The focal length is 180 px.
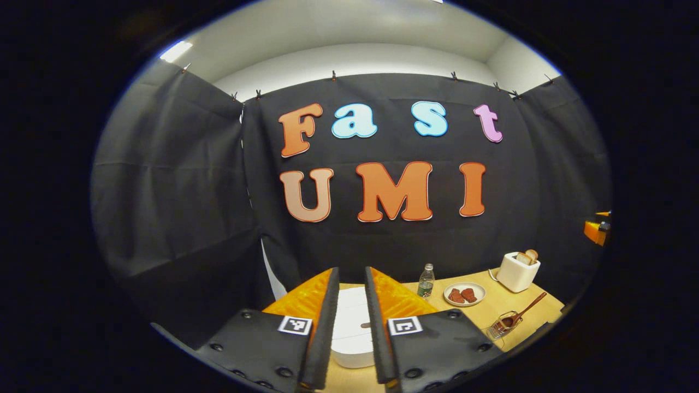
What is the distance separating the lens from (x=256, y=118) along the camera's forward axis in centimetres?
95.2

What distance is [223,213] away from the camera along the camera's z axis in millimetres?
712

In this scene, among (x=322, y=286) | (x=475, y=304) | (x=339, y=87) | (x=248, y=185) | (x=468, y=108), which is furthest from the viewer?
(x=248, y=185)

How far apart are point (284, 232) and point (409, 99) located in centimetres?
113.2

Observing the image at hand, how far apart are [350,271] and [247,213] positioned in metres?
0.707

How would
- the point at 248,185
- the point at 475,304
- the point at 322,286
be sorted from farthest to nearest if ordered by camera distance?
1. the point at 248,185
2. the point at 475,304
3. the point at 322,286

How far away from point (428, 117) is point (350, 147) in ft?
1.445

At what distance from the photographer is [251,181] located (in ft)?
3.155

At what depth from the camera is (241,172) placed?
919mm

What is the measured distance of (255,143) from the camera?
0.956 metres

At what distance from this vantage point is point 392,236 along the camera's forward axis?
80.8cm

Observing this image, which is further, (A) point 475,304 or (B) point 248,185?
(B) point 248,185

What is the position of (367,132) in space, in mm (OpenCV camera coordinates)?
(87, -373, 804)

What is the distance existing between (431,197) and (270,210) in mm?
902

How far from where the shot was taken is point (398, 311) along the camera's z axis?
0.073 m

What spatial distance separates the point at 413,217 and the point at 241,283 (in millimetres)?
981

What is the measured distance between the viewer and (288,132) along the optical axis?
2.947 ft

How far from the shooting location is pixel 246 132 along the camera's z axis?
0.942 metres

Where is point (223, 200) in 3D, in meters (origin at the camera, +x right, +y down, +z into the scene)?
(-0.652, 0.011, 0.728)

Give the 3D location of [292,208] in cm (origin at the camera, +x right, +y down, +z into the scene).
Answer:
(-32.1, 6.1, 94.0)

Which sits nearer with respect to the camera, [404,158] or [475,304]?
[475,304]

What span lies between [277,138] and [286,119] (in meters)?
0.144
